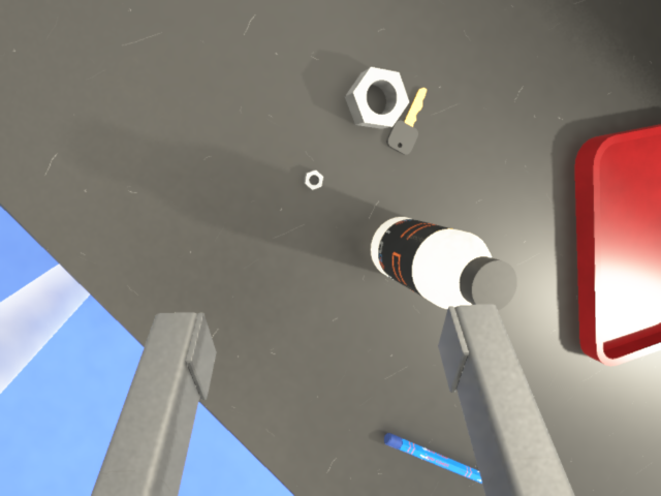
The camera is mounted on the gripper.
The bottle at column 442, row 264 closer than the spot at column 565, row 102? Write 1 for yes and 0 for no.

1

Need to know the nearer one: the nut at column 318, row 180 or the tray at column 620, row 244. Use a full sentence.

From the camera's viewpoint, the closer of the nut at column 318, row 180 and the tray at column 620, row 244 is the nut.

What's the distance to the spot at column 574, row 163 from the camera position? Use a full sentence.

Looking through the camera, the spot at column 574, row 163 is about 39.5 cm away.

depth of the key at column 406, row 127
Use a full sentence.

The key at column 406, row 127 has a depth from the camera of 33.9 cm.

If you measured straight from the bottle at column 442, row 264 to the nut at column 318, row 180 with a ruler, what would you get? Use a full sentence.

The actual distance between the bottle at column 442, row 264 and the nut at column 318, row 180 is close to 11.9 cm.

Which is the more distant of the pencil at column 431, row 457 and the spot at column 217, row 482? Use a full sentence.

In this photo, of the pencil at column 431, row 457 and the spot at column 217, row 482, the more distant one is the spot at column 217, row 482.

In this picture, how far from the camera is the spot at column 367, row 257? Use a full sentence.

The camera is separated from the spot at column 367, row 257 by 35.3 cm.

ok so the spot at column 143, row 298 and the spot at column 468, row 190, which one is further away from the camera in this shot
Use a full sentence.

Between the spot at column 143, row 298 and the spot at column 468, row 190, the one lying at greater depth is the spot at column 468, row 190.

